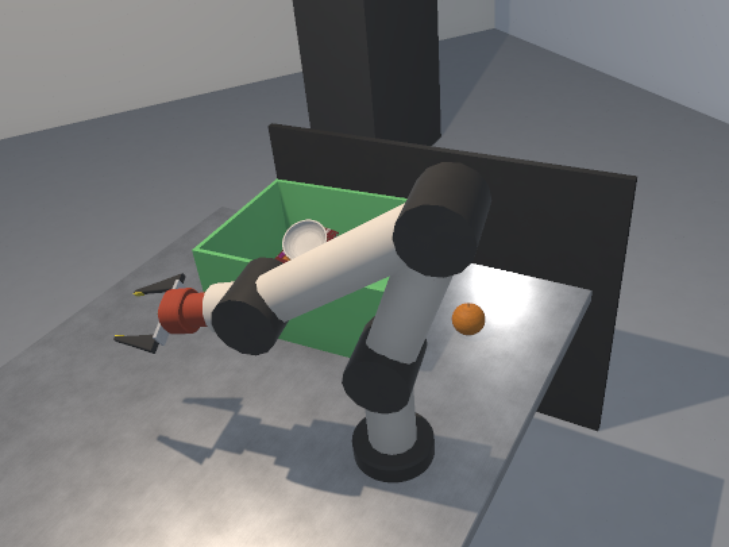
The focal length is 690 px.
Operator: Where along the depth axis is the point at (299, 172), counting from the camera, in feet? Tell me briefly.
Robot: The point at (299, 172) sits 6.3 ft from the camera.
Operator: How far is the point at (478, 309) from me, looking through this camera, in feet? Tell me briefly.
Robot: The depth at the point at (478, 309) is 4.1 ft.
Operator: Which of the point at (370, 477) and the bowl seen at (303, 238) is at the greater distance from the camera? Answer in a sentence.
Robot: Depth comparison of the point at (370, 477) and the bowl seen at (303, 238): the farther is the bowl seen at (303, 238).
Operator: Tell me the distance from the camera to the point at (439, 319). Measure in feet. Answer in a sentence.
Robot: In camera coordinates, the point at (439, 319) has a depth of 4.3 ft.
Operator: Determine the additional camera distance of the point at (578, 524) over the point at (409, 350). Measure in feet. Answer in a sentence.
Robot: Relative to the point at (409, 350), the point at (578, 524) is further back by 2.5 ft.
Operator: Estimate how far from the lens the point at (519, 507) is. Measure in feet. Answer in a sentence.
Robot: The point at (519, 507) lies at roughly 5.6 ft from the camera.
